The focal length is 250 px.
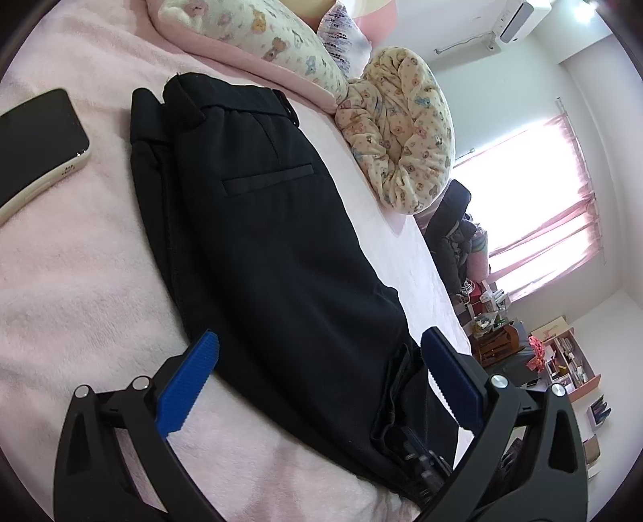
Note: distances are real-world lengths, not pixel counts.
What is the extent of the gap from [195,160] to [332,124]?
60.2 centimetres

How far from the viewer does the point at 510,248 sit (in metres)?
2.039

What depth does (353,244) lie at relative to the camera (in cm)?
25.3

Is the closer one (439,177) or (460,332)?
(439,177)

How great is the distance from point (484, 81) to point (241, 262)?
292.8 centimetres

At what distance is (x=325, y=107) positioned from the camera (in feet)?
1.870

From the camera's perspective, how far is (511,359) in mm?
1555

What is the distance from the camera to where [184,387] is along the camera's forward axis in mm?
70

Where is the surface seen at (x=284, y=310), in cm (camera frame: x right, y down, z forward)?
(-2.1, 2.9, 15.0)

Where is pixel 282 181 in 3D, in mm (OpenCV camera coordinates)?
(-29, -64, 184)

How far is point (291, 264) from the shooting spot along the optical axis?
17.5 centimetres

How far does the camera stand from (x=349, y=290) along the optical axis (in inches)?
9.35

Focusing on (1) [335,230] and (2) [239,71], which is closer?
(1) [335,230]

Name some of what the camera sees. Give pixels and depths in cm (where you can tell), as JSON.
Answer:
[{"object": "phone", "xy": [36, 148]}, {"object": "printed pillow", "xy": [249, 36]}, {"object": "rolled blanket", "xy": [402, 128], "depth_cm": 61.8}, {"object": "pink bed", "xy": [72, 281]}]

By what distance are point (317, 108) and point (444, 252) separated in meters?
1.461

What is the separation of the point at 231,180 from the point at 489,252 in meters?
2.722

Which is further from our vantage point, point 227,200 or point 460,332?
point 460,332

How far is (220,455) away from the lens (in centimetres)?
9.0
